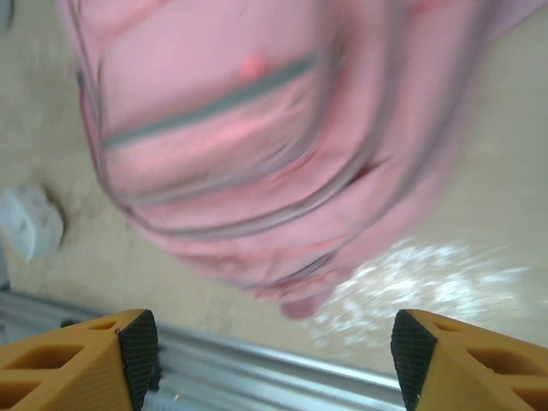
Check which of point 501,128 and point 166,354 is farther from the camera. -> Point 166,354 is further.
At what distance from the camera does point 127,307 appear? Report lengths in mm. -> 463 millimeters.
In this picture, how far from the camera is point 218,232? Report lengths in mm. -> Approximately 258 millimeters.
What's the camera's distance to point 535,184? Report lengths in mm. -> It's about 233 millimeters away.
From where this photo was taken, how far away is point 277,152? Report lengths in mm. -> 222 millimeters, roughly.
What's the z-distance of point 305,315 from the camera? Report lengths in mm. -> About 338 millimeters.
